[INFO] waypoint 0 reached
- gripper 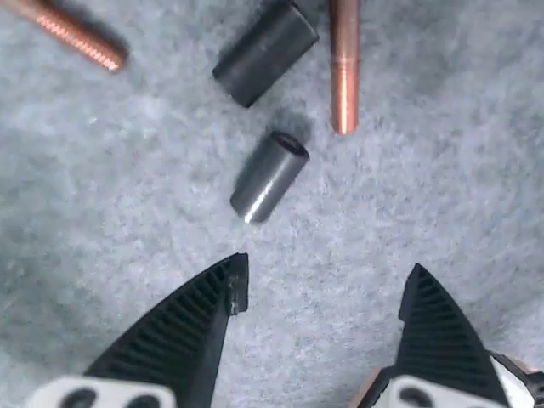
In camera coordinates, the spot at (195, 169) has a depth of 15.8 cm.
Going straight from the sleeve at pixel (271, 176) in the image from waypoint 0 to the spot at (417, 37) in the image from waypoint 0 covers 7.3 cm.
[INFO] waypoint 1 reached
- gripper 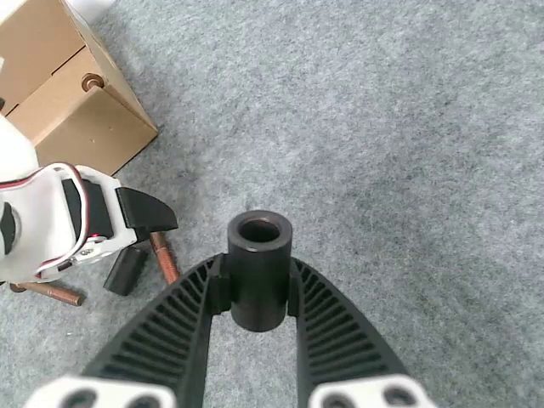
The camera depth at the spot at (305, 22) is 31.8 cm.
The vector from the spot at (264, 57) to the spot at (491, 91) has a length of 17.2 cm.
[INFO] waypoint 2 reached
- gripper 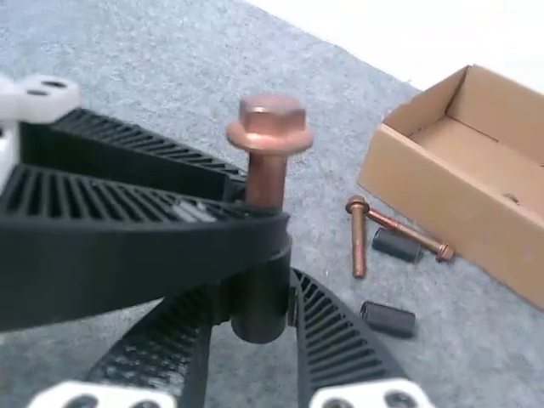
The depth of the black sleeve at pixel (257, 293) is 11.5 cm.
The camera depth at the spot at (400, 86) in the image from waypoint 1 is 26.4 cm.
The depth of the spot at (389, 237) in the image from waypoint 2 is 30.3 cm.
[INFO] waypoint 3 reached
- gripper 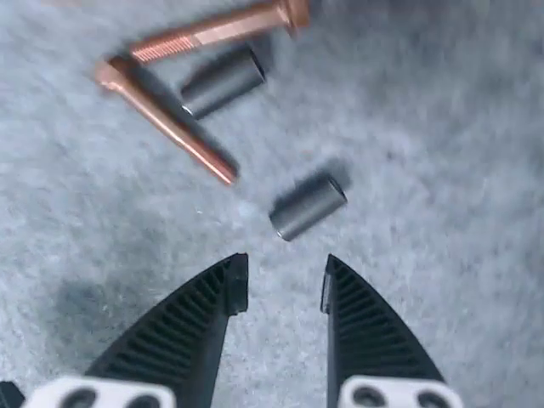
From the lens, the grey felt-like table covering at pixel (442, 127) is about 17.3 cm away.
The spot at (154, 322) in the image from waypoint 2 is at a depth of 9.5 cm.
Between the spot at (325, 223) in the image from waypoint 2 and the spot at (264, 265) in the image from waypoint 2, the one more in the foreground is the spot at (264, 265) in the image from waypoint 2.
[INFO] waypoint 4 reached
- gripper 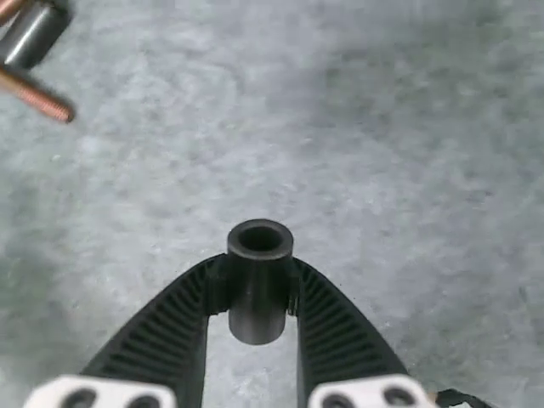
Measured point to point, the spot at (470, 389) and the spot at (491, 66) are 16.3 cm apart.
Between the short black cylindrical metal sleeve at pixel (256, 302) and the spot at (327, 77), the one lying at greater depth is the spot at (327, 77).
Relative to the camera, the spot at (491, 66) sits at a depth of 17.5 cm.
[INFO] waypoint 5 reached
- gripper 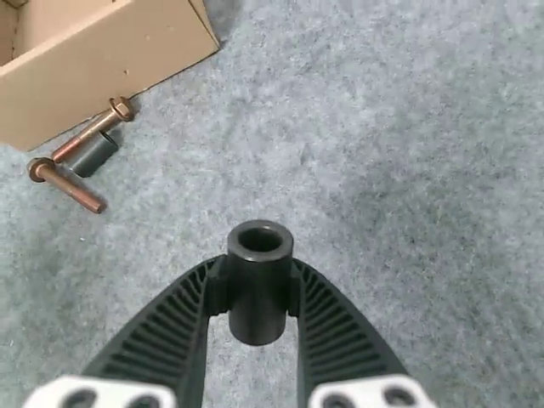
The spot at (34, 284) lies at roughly 27.1 cm from the camera.
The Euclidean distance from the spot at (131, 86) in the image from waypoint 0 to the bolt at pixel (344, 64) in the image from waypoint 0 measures 7.7 cm.
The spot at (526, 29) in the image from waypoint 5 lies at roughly 22.9 cm from the camera.
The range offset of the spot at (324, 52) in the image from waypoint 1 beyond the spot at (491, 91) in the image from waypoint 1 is 5.9 cm.
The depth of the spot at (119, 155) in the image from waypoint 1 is 31.9 cm.
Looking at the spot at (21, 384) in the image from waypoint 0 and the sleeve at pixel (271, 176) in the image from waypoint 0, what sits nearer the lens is the sleeve at pixel (271, 176) in the image from waypoint 0.
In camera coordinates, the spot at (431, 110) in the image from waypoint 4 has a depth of 18.2 cm.
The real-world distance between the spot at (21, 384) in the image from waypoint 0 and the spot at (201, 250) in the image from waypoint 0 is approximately 14.2 cm.
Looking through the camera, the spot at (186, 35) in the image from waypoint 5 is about 26.8 cm away.
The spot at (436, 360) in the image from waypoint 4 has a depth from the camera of 20.4 cm.
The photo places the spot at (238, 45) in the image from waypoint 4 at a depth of 19.0 cm.
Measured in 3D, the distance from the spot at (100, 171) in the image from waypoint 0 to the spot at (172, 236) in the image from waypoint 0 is 4.1 cm.
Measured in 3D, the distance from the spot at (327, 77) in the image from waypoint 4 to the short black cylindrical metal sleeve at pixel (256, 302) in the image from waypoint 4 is 12.0 cm.
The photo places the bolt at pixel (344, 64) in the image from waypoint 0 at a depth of 13.2 cm.
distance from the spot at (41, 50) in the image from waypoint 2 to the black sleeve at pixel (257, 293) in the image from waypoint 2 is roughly 47.5 cm
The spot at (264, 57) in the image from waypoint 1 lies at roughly 31.9 cm from the camera.
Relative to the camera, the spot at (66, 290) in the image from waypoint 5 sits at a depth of 26.1 cm.
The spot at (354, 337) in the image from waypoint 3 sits 9.3 cm from the camera.
